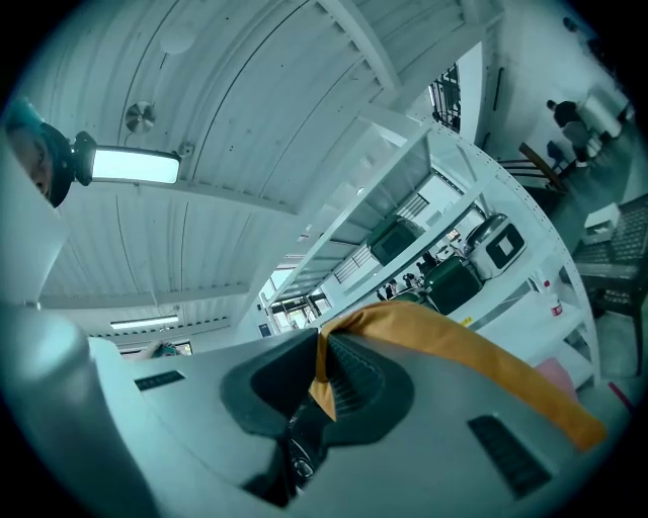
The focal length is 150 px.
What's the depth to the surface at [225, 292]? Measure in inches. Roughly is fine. 101 inches
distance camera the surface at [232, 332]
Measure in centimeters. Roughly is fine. 371 centimeters
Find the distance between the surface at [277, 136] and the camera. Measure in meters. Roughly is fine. 1.17 meters
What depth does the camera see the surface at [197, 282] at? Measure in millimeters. 2076 millimeters
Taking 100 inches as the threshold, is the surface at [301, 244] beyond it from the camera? yes
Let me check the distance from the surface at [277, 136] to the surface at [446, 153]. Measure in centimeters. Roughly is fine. 143 centimeters
